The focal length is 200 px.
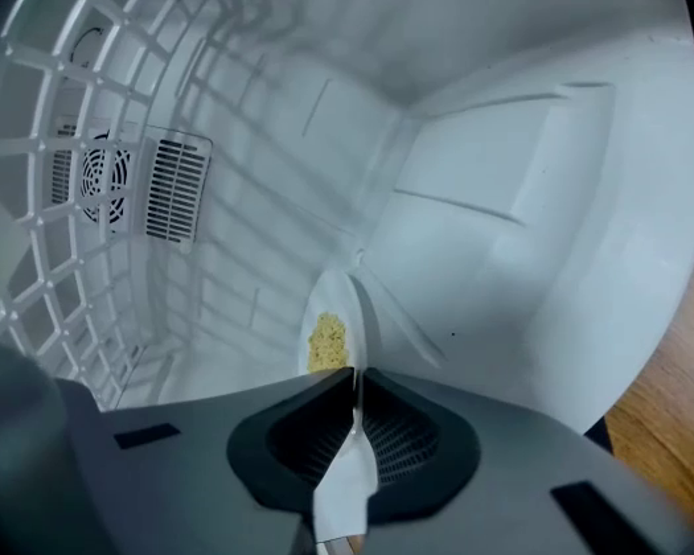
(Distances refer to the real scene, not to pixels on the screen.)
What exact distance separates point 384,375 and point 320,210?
0.146 m

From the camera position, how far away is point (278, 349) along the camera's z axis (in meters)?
0.238

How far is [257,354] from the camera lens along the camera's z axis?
0.765 ft

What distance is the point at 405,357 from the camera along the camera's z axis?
98 millimetres

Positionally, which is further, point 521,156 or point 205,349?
point 205,349

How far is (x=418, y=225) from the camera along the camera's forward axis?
115 mm

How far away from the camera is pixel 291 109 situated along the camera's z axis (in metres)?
0.133

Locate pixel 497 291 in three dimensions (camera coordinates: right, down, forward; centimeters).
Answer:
(5.6, 0.5, 6.3)

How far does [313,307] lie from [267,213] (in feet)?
0.326

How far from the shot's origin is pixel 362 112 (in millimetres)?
146

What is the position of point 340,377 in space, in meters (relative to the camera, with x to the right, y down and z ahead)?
(-0.004, 0.053, 0.099)

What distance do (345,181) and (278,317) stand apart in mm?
161

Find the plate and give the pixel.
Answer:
[333, 294]

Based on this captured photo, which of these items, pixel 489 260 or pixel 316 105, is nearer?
pixel 489 260

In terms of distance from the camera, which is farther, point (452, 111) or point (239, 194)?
point (239, 194)

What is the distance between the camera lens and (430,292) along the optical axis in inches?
3.76

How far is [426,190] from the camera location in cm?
11.5

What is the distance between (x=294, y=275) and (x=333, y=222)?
0.067 metres
